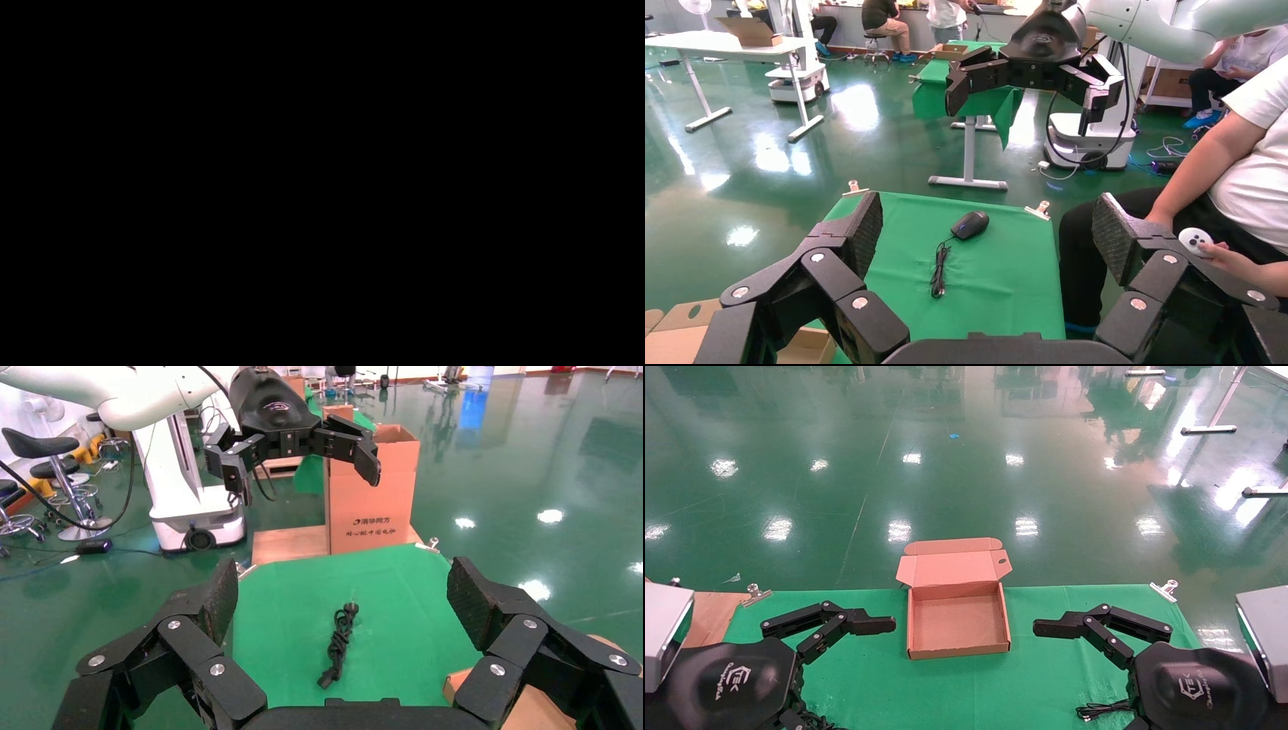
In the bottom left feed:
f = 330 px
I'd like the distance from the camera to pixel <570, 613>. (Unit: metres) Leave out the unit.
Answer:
1.3
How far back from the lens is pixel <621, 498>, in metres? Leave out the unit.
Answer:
2.0
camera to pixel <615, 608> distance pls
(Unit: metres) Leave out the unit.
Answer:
1.3
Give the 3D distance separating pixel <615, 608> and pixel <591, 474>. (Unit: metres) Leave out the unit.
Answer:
1.5
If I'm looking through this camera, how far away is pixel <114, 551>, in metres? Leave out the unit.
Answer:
2.0
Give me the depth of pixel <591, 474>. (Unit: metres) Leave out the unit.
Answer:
2.3
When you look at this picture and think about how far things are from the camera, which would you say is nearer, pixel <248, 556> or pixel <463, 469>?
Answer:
pixel <248, 556>
